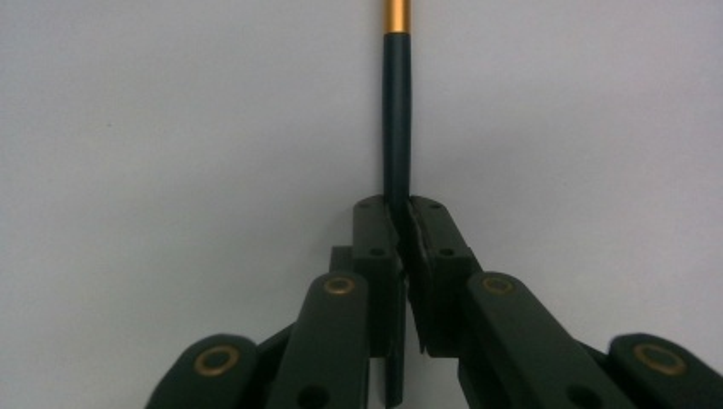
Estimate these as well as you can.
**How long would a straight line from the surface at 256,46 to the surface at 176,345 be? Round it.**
3 in

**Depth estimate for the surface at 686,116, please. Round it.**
5 in

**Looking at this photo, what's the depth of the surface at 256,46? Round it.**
4 in

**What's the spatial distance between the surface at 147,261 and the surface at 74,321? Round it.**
1 in

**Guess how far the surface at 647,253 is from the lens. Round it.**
5 in

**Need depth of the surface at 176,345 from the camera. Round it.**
4 in

